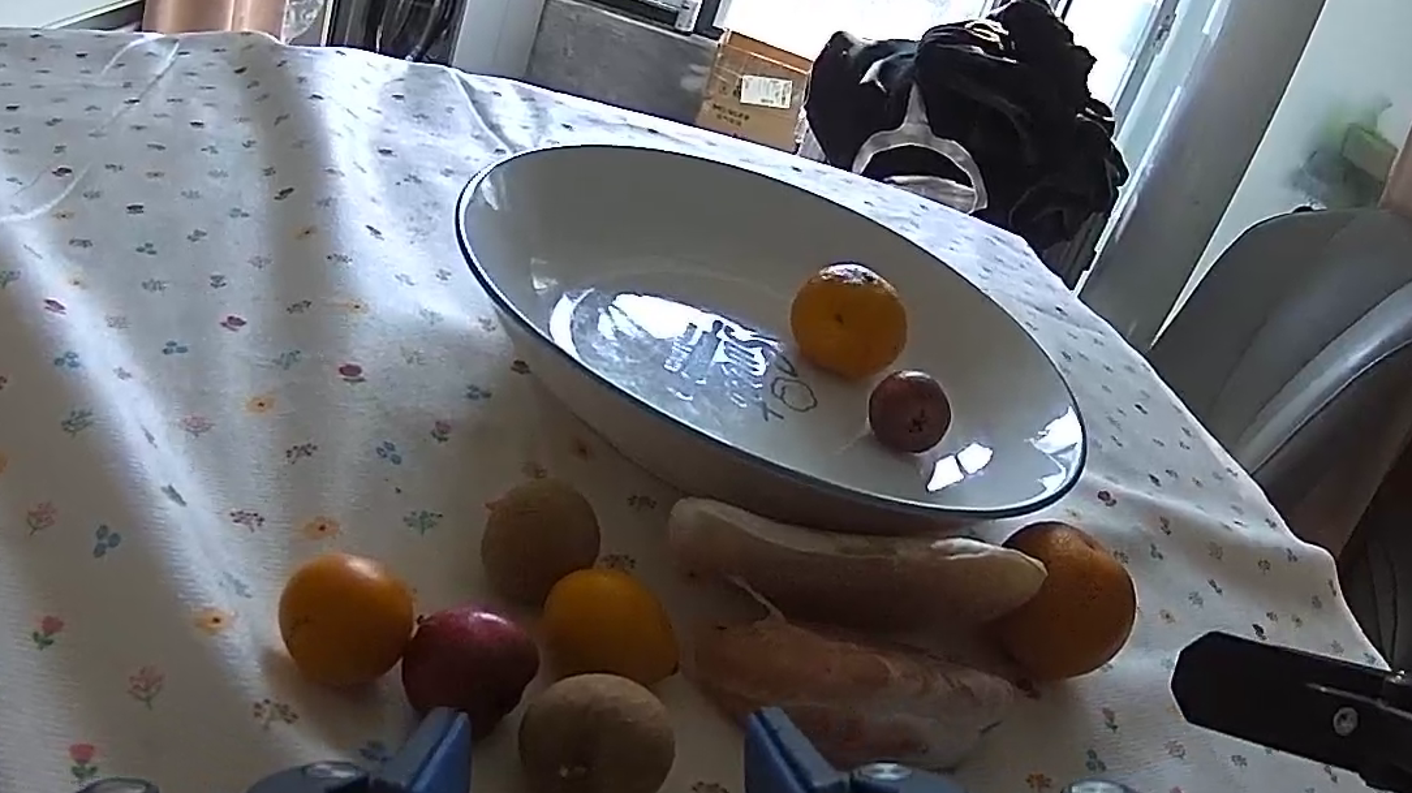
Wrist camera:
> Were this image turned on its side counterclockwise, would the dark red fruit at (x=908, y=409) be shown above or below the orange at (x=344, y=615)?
Above
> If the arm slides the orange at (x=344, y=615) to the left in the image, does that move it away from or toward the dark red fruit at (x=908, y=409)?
Away from
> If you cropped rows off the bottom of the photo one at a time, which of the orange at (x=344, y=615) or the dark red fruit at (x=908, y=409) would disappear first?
The orange
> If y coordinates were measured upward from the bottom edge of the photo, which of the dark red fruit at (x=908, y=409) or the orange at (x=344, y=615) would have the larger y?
The dark red fruit
